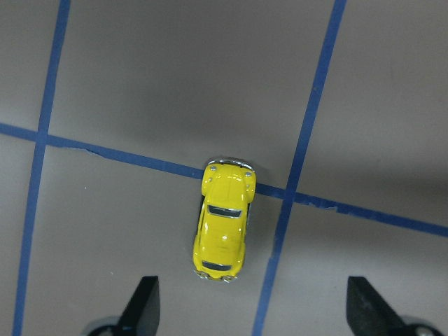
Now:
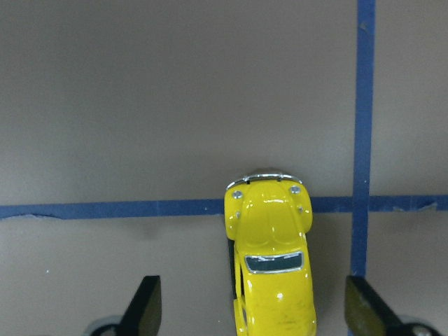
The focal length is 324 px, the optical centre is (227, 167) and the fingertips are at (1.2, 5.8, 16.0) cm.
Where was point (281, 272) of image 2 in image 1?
[226, 217]
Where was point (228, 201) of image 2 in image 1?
[207, 171]
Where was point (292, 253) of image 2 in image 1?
[236, 209]
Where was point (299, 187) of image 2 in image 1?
[251, 173]
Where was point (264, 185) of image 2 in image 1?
[231, 167]
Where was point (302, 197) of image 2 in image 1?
[251, 180]
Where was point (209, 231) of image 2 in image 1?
[191, 188]
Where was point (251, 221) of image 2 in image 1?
[217, 186]
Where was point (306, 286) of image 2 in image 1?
[239, 230]
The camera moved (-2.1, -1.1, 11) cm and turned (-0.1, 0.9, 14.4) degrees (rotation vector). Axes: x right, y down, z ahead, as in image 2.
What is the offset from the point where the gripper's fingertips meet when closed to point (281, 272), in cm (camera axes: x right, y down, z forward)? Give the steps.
Match in image 1: (226, 217)
Lens distortion: small
Corrected for the turn = (226, 217) rotated by (0.1, -0.9, -14.4) degrees = (233, 216)
Shift in y = 216 - 272 = -56 px
Pixels from centre = 216 - 167 = 49 px
Depth = (focal length × move down - pixels from centre × move ahead) / shift = (324 × (-1.1) - 49 × 11) / (-56) = (-356.4 - 539) / (-56) = -895.4 / (-56) = 16.0 cm
Right of the camera = (x - centre x) × depth / focal length = (281 - 227) × 16.0 / 324 = 2.7 cm
Down from the camera = (y - centre y) × depth / focal length = (272 - 167) × 16.0 / 324 = 5.2 cm
Offset = (right, down, depth) - fingertips = (2.7, 5.2, 16.0) - (1.2, 5.8, 16.0) = (1.5, -0.6, 0.0) cm
Between the fingers? yes
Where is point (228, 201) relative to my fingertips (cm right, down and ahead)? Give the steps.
Match in image 1: (207, 171)
Lens distortion: small
Corrected for the turn = (207, 171) rotated by (0.1, -0.9, -14.4) degrees = (203, 176)
Shift in x = 203 - 228 = -25 px
Pixels from centre = 203 - 227 = -24 px
Depth = (focal length × move right - pixels from centre × move ahead) / shift = (324 × (-2.1) - (-24) × 11) / (-25) = (-680.4 - (-264)) / (-25) = -416.4 / (-25) = 16.7 cm
Right of the camera = (x - centre x) × depth / focal length = (228 - 227) × 16.7 / 324 = 0.1 cm
Down from the camera = (y - centre y) × depth / focal length = (201 - 167) × 16.7 / 324 = 1.8 cm
Offset = (right, down, depth) - fingertips = (0.1, 1.8, 16.7) - (1.2, 5.8, 16.0) = (-1.1, -4.0, 0.7) cm
Between the fingers? no
